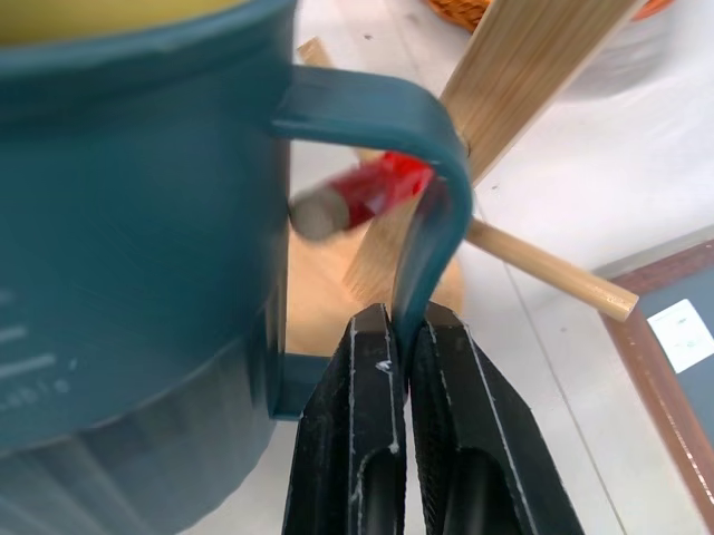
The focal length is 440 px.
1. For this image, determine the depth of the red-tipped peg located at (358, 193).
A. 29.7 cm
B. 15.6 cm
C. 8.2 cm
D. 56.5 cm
C
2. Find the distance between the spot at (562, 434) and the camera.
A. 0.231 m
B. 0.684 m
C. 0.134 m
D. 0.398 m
A
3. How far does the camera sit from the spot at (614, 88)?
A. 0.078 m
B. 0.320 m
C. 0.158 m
B
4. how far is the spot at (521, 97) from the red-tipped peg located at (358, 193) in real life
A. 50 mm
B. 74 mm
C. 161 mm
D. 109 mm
A
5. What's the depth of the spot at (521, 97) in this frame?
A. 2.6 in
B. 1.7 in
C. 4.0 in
C
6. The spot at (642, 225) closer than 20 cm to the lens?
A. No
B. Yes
A
